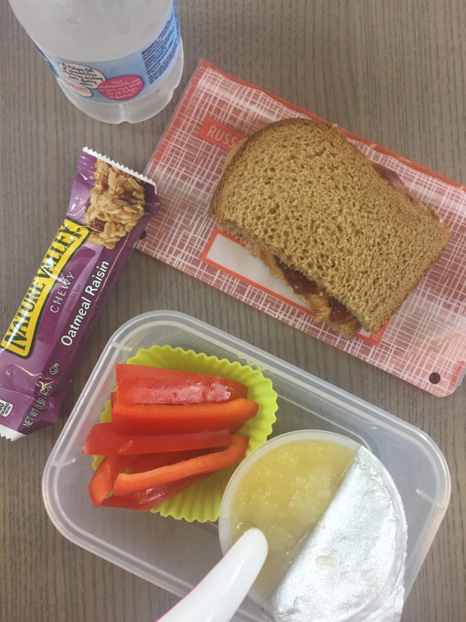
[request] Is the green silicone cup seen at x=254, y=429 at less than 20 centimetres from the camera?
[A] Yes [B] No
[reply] B
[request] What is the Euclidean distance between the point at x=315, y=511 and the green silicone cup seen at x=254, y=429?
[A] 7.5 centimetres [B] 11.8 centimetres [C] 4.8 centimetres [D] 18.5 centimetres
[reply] C
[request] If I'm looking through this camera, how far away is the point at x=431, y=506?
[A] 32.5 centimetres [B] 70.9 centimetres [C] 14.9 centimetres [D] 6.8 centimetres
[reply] A
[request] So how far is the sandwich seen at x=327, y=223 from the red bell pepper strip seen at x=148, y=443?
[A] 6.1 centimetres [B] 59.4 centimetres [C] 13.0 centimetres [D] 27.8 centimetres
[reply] C
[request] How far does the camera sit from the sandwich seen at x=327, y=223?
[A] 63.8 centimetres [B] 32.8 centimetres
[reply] B
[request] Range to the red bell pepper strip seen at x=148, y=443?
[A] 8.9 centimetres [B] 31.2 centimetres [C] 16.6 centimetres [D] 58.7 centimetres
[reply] B
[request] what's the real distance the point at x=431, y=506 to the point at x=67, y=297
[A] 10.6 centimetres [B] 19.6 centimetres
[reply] B
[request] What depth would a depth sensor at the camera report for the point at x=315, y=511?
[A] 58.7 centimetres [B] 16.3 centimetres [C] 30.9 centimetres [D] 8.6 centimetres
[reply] C
